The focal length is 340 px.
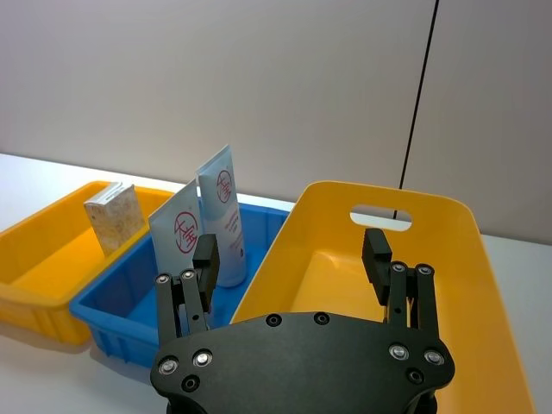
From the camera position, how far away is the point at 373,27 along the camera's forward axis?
42.9 cm

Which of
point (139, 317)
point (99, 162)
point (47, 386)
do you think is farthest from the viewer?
point (99, 162)

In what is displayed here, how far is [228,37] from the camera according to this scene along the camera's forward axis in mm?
499

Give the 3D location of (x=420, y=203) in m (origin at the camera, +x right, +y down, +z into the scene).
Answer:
(0.171, -0.003, 0.405)

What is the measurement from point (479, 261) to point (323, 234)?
20.7cm

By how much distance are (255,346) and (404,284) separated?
2.85 inches

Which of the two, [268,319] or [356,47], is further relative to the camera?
[356,47]

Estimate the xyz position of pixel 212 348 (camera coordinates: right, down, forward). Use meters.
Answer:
(-0.022, 0.048, 0.112)

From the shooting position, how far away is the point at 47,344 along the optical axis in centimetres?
37.1

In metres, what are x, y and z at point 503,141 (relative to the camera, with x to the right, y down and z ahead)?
(0.302, -0.085, 0.449)

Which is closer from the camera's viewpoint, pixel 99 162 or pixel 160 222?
pixel 160 222

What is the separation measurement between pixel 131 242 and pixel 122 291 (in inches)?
2.25

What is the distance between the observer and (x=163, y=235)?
0.907ft

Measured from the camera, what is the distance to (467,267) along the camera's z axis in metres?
0.335

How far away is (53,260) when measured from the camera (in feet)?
1.568

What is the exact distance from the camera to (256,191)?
0.639 metres

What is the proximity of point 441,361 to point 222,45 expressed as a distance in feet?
1.687

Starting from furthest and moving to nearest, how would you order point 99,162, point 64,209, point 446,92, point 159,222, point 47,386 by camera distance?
point 99,162
point 64,209
point 446,92
point 47,386
point 159,222

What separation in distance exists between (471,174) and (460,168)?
0.060ft

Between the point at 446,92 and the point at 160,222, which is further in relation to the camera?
the point at 446,92

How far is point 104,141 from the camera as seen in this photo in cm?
70.0

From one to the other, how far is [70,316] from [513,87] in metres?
0.568

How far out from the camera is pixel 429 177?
0.508 meters
